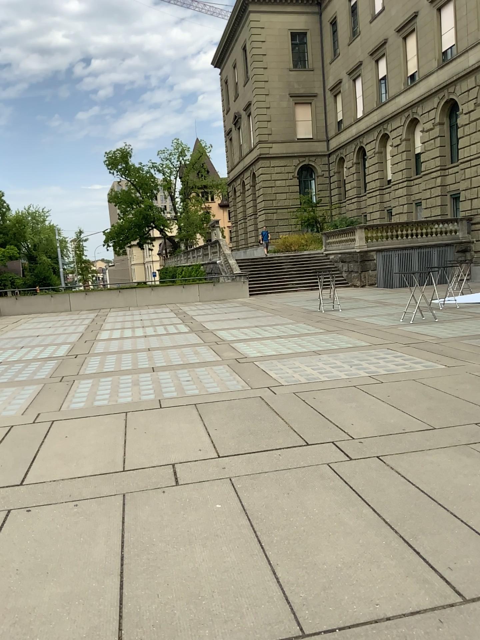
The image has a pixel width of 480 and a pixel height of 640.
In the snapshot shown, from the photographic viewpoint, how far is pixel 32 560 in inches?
113

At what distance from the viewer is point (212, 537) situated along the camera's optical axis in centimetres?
297

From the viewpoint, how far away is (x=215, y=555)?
2795 mm

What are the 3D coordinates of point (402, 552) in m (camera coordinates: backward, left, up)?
(-2.71, -0.82, -1.20)

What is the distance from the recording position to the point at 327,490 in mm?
3502

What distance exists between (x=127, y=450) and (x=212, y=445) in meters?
0.71

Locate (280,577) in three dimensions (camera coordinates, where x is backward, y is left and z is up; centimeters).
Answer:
(-257, -19, -125)

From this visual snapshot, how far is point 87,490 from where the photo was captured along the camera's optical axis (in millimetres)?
3729

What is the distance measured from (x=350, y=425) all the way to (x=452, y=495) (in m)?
1.49

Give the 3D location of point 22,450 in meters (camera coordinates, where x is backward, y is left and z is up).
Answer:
(-4.56, 1.87, -1.13)

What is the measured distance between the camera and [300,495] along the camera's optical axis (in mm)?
3453

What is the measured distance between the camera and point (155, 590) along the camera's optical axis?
253 cm

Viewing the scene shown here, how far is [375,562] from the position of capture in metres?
2.64

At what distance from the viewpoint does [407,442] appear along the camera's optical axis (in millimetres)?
4277
